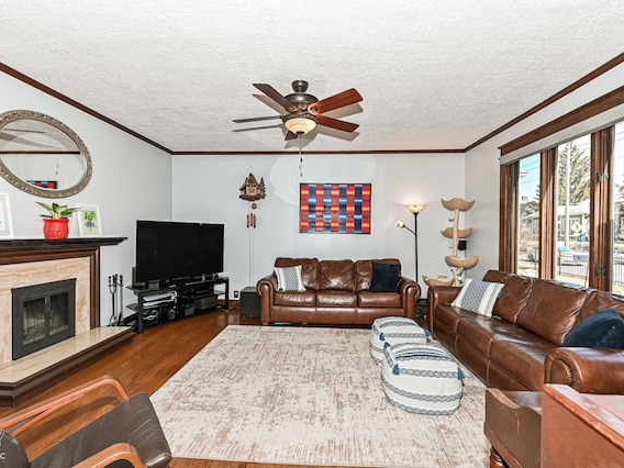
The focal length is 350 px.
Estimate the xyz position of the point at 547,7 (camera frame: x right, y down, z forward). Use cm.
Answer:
(144, -139, 215)

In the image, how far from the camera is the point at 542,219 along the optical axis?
13.4 ft

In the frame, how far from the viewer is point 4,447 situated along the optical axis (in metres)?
1.35

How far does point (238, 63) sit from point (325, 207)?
11.5ft

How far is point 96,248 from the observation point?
406 cm

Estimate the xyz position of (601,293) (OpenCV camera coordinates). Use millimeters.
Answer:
(2262, 469, 2748)

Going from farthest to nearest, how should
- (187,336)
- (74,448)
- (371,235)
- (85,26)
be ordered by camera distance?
1. (371,235)
2. (187,336)
3. (85,26)
4. (74,448)

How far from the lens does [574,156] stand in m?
3.60

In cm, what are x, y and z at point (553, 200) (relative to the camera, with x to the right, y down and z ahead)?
(272, -38, 396)

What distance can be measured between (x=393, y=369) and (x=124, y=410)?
1.76 m

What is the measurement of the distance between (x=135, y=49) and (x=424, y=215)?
4.88 meters

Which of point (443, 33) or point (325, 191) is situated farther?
point (325, 191)

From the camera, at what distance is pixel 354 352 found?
12.5 feet

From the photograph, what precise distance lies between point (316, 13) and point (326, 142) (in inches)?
126

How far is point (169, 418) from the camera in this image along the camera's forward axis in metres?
2.43

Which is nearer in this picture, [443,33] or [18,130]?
[443,33]

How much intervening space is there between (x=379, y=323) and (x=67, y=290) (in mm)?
3329

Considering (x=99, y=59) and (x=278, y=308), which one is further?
(x=278, y=308)

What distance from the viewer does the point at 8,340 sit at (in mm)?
2971

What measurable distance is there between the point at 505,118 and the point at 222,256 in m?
4.67

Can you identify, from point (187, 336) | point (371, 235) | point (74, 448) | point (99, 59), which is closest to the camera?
point (74, 448)

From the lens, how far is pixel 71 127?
3.81m

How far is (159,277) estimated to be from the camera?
484 centimetres
